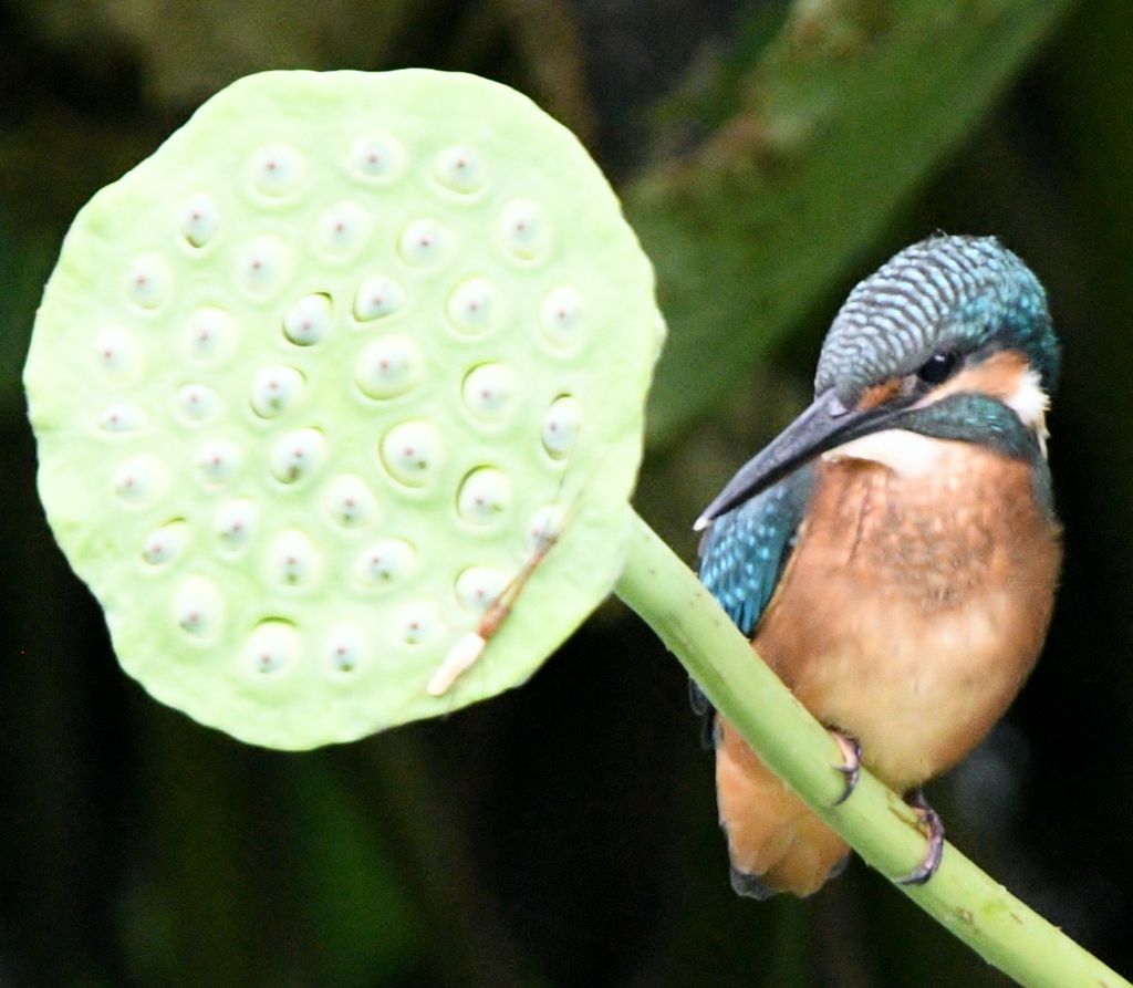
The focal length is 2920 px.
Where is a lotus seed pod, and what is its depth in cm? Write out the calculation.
Position in the image: (346, 402)
Endpoints: (234, 732), (456, 75)
Size in pixels = sqrt((456 - 234)^2 + (732 - 75)^2) = 693 px
Actual size: about 11.5 cm
Depth = focal length * actual size / size in pixels = 2920 * 11.5 / 693 = 48.5 cm
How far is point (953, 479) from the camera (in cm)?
68.7
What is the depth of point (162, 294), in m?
0.498
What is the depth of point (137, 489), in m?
0.494
